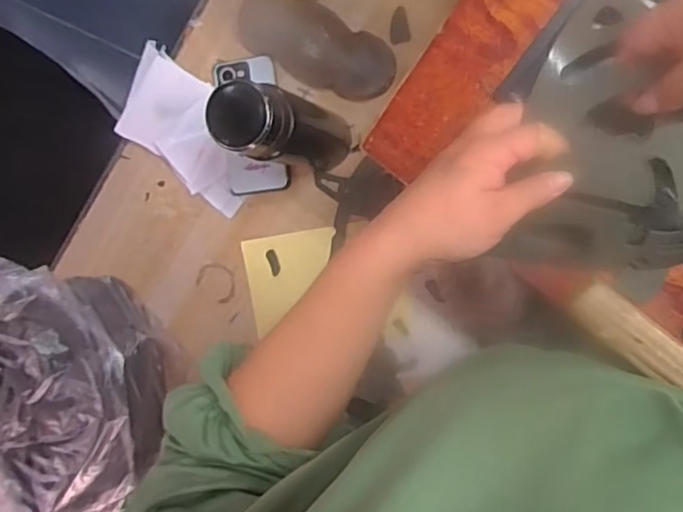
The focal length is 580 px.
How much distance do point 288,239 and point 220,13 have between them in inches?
11.71

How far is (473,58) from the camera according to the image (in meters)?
0.417

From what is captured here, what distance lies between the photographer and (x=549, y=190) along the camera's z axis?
13.46 inches

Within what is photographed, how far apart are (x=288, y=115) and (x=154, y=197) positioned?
35.1 cm

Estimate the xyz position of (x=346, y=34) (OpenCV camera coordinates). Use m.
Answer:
(0.008, -0.260, 0.686)

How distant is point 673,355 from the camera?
37.1cm

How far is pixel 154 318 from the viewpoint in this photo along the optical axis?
2.705 ft

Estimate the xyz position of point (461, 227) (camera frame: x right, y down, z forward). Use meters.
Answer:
(0.072, -0.017, 0.337)

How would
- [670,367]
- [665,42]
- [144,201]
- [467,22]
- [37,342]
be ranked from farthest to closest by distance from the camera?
[144,201]
[37,342]
[467,22]
[670,367]
[665,42]

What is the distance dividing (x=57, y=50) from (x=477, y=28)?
3.072ft

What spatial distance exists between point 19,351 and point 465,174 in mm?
640

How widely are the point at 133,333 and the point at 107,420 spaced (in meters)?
0.109

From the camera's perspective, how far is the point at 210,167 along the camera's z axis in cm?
77.8

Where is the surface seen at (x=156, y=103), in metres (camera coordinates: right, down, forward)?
(-0.231, -0.193, 0.765)

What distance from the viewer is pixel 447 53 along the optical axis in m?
0.422

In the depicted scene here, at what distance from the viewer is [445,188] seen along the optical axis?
335mm

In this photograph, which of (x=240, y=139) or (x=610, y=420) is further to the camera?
(x=240, y=139)

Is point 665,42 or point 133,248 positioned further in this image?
point 133,248

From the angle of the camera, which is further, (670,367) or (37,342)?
(37,342)

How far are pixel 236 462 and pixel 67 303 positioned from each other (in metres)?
0.478

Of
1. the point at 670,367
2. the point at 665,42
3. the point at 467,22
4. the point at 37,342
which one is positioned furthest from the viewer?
the point at 37,342

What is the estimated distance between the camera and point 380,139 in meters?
0.445

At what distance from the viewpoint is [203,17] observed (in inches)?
30.04
